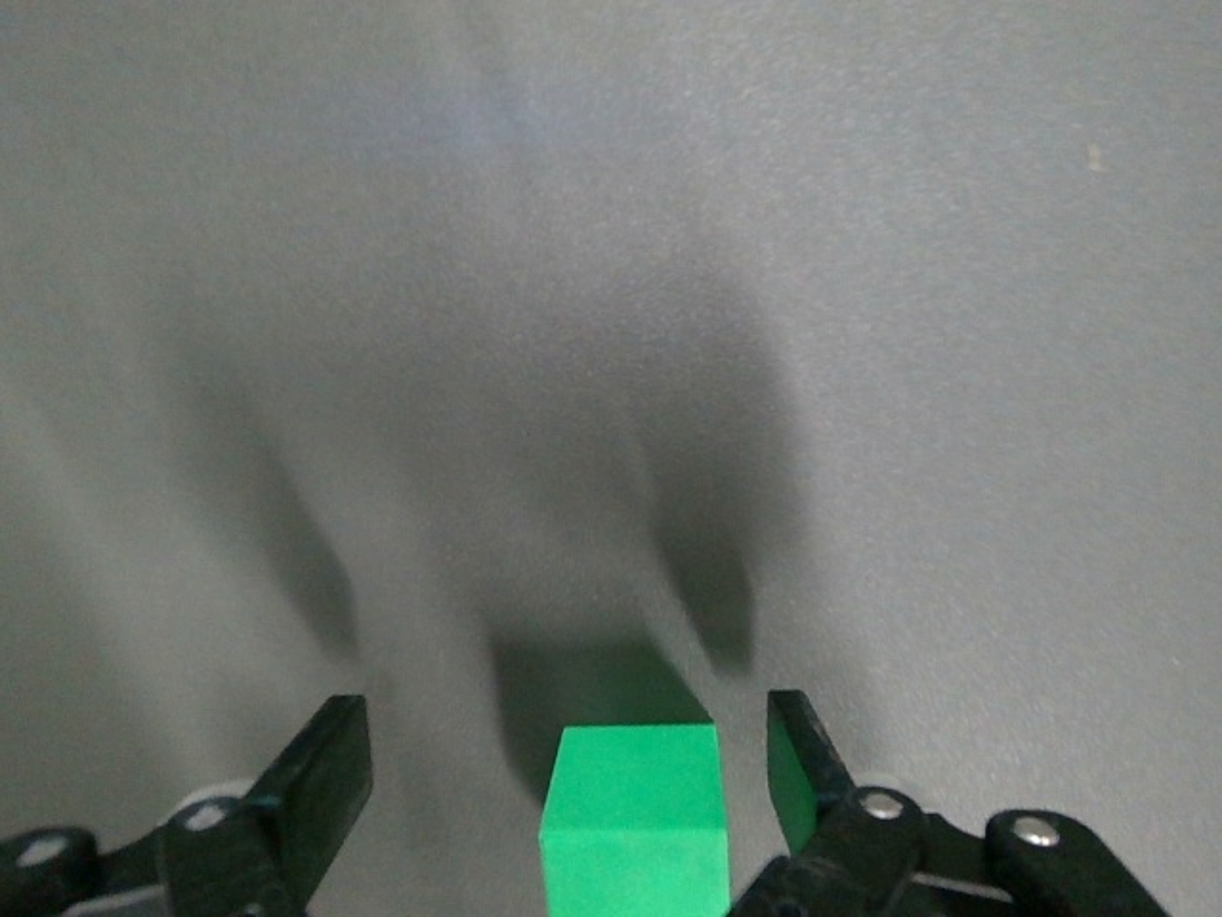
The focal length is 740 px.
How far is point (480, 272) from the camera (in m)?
0.15
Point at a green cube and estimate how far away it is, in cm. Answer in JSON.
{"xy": [634, 845], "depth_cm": 13.3}
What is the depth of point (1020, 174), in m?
0.14
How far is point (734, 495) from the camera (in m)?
0.15
